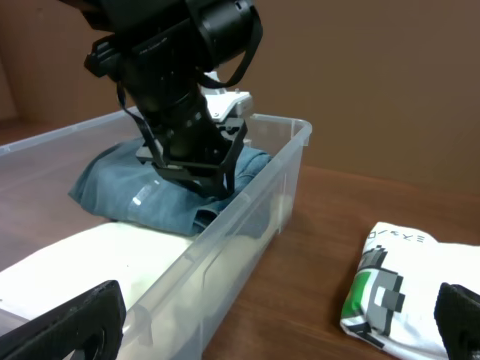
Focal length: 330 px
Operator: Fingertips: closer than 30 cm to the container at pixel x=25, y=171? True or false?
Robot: False.
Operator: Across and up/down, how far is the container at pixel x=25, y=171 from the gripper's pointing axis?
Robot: Left by 28.3 cm and down by 6.4 cm.
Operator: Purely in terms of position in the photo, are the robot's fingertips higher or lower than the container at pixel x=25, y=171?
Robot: Lower.
